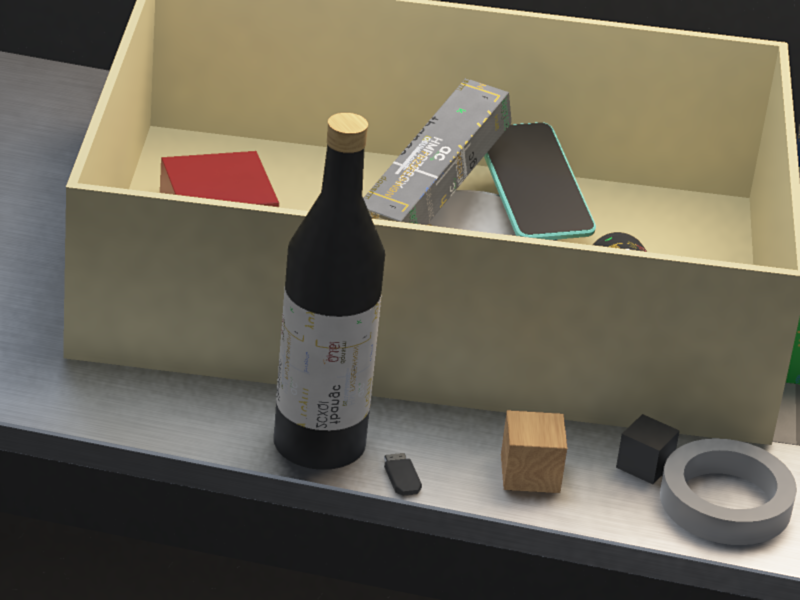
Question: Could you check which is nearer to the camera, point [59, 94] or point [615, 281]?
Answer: Point [615, 281].

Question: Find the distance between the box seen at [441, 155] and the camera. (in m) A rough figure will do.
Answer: 2.3 metres.

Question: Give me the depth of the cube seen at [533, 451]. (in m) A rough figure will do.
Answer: 2.0 metres.

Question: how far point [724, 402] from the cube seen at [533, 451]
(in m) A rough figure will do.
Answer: 0.2 metres.

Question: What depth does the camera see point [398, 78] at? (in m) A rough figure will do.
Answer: 2.4 metres.

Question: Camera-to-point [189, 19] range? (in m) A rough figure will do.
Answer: 2.4 metres.

